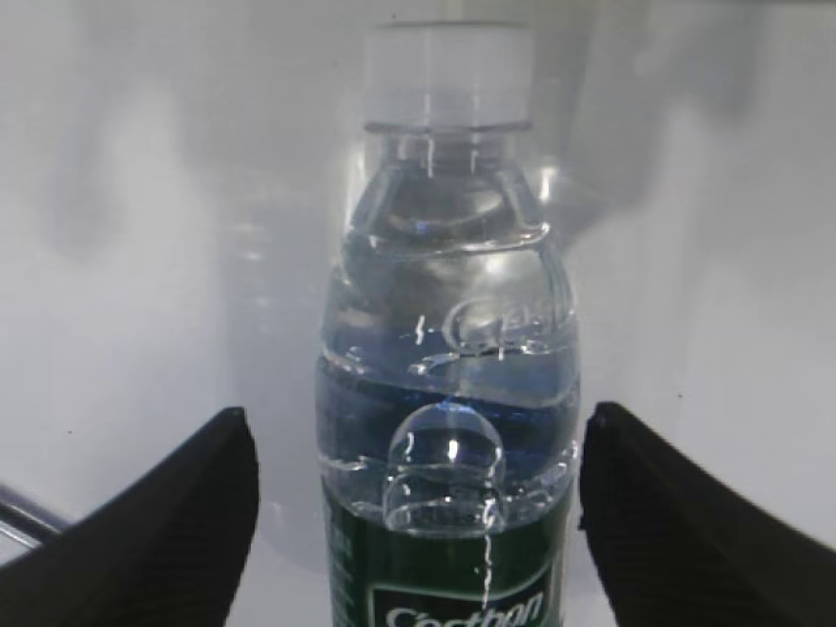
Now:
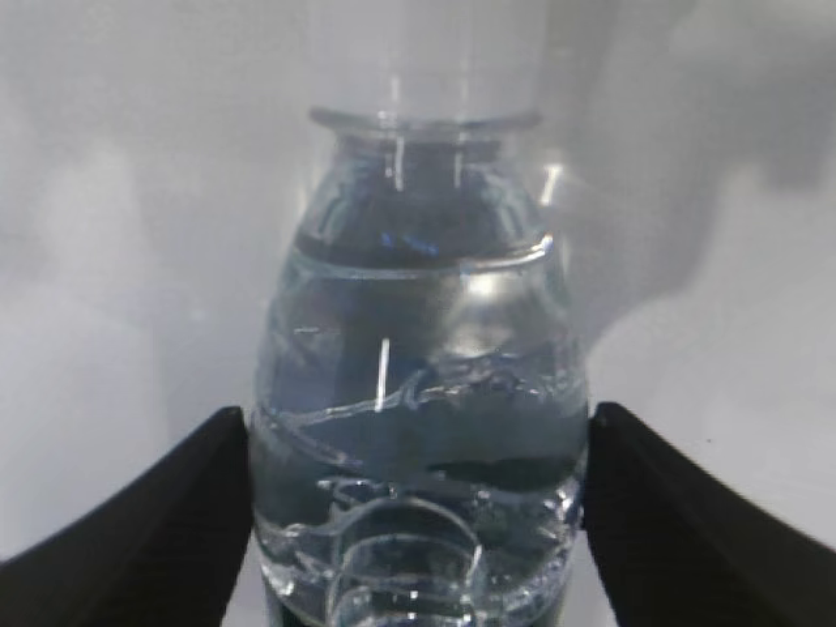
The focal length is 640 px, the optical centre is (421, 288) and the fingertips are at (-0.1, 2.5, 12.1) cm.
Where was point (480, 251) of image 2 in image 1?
[492, 234]
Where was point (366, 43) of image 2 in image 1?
[405, 69]
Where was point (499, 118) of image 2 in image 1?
[502, 123]
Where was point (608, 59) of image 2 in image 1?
[586, 78]
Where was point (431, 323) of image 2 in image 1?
[456, 294]
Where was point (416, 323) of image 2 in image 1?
[445, 294]
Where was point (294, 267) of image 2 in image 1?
[347, 252]
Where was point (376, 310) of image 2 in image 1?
[414, 285]
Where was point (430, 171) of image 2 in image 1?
[453, 165]
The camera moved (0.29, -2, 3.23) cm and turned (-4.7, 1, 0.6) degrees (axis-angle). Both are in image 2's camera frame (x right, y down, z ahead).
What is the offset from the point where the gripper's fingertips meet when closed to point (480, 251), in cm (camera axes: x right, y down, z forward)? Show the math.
Same point in image 1: (492, 234)
Lens distortion: small
With the camera's turn undone = (492, 234) rotated by (4.7, -1, -0.6) degrees = (481, 180)
Disparity in y = 180 - 251 = -71 px
Pixels from centre = 180 - 288 = -108 px
Depth = (focal length * move down - pixels from centre * move ahead) / disparity = (640 * (-2) - (-108) * 3.23) / (-71) = (-1280 - (-348.84)) / (-71) = -931.16 / (-71) = 13.1 cm
Right of the camera = (x - centre x) * depth / focal length = (480 - 421) * 13.1 / 640 = 1.2 cm
Down from the camera = (y - centre y) * depth / focal length = (251 - 288) * 13.1 / 640 = -0.8 cm
Offset = (right, down, depth) - fingertips = (1.2, -0.8, 13.1) - (-0.1, 2.5, 12.1) = (1.3, -3.3, 1.0) cm
Is that point where the fingertips would close? no
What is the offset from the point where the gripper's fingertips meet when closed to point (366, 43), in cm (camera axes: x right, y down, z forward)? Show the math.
Same point in image 1: (405, 69)
Lens distortion: small
With the camera's turn undone = (405, 69) rotated by (4.7, -1, -0.6) degrees = (390, 9)
Disparity in y = 9 - 43 = -34 px
Pixels from centre = 9 - 288 = -279 px
Depth = (focal length * move down - pixels from centre * move ahead) / disparity = (640 * (-2) - (-279) * 3.23) / (-34) = (-1280 - (-901.17)) / (-34) = -378.83 / (-34) = 11.1 cm
Right of the camera = (x - centre x) * depth / focal length = (366 - 421) * 11.1 / 640 = -1.0 cm
Down from the camera = (y - centre y) * depth / focal length = (43 - 288) * 11.1 / 640 = -4.2 cm
Offset = (right, down, depth) - fingertips = (-1.0, -4.2, 11.1) - (-0.1, 2.5, 12.1) = (-0.9, -6.7, -1.0) cm
Is that point where the fingertips would close? no
